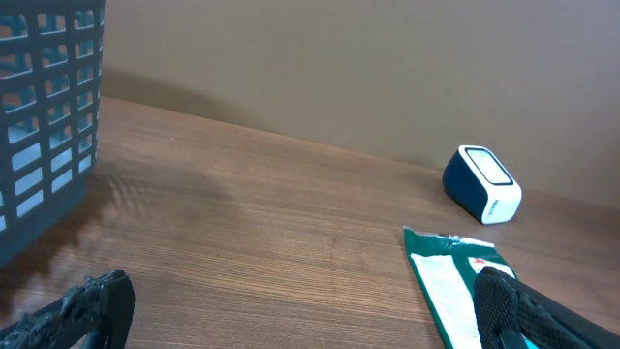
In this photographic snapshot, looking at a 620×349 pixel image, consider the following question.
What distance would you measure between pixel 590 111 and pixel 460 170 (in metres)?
0.31

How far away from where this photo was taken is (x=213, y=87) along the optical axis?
57.4cm

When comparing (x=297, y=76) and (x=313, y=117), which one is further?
(x=313, y=117)

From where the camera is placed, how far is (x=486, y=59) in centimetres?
54.8

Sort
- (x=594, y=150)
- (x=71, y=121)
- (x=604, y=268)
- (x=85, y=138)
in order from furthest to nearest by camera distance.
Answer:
(x=594, y=150)
(x=604, y=268)
(x=85, y=138)
(x=71, y=121)

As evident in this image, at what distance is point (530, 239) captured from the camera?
1.663ft

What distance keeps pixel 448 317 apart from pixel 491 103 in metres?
0.44

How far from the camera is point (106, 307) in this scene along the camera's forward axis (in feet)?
0.27

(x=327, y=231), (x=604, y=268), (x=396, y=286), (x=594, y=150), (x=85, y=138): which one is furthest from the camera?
(x=594, y=150)

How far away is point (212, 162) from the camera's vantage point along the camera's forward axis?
1.552 feet

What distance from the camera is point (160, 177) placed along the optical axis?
0.41m

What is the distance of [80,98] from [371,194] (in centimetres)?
39.5

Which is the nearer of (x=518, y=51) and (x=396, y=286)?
(x=396, y=286)

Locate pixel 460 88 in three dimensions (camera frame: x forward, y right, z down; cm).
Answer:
(57.6, 27.6, -15.9)

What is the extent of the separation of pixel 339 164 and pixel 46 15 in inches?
17.16

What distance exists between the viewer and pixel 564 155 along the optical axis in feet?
2.14

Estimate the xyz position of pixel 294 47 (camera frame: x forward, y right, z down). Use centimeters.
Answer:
(53.8, -2.8, -22.0)

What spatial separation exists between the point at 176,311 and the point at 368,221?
10.55 inches

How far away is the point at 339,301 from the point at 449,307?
11.7 centimetres

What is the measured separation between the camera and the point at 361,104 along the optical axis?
0.59m

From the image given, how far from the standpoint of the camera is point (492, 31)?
1.715ft

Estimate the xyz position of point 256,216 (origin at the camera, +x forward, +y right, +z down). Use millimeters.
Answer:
(391, -67, 51)

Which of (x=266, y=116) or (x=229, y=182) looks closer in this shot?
(x=229, y=182)
